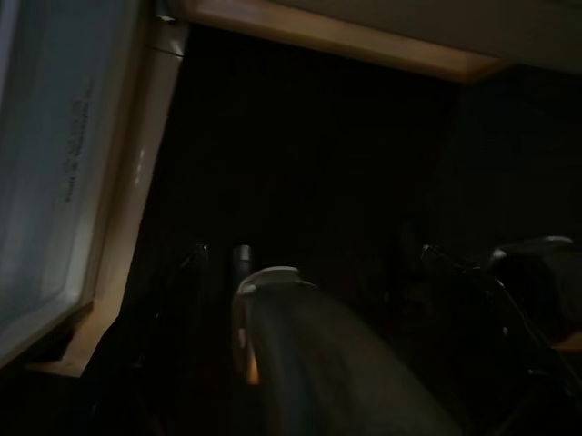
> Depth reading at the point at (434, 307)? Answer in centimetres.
9.9 centimetres
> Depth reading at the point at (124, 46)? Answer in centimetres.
48.7 centimetres
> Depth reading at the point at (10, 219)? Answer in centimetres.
36.2 centimetres
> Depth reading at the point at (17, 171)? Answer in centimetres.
35.3 centimetres
